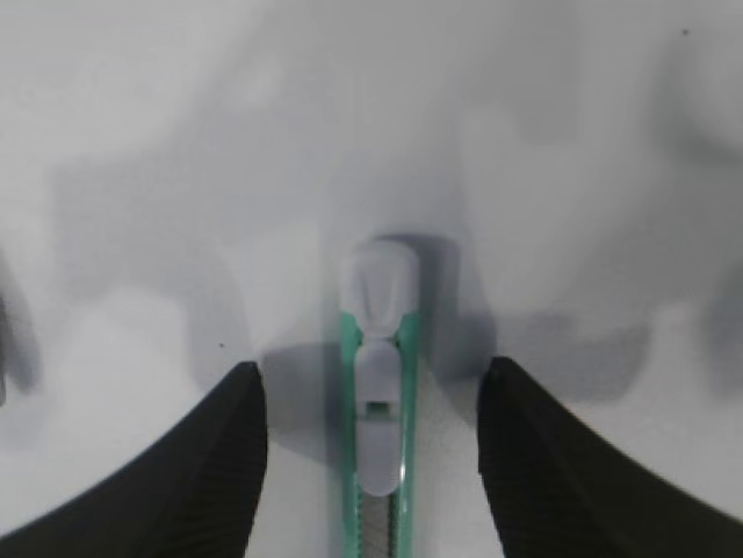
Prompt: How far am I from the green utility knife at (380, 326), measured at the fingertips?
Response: about 1.9 centimetres

